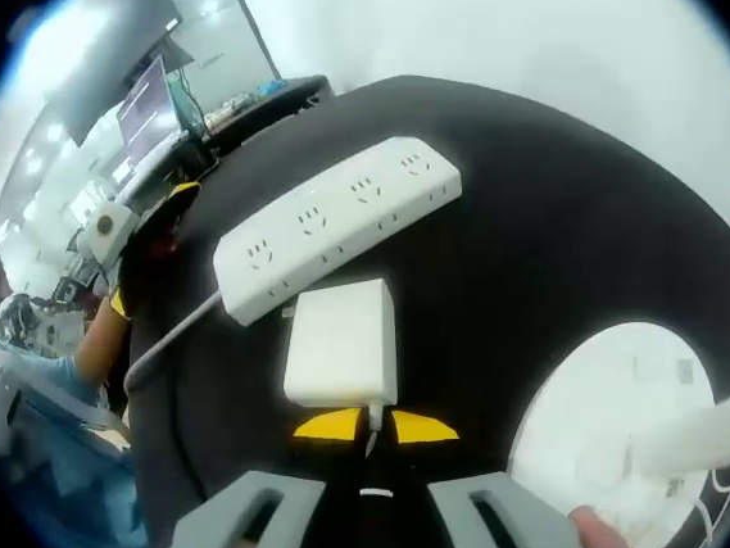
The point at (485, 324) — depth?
Approx. 14.1 cm.
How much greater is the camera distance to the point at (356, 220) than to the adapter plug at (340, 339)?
Approx. 5.8 cm.
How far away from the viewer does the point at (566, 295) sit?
Approx. 13.2 cm.
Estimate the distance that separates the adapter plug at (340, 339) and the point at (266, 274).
Approx. 8.5 cm.
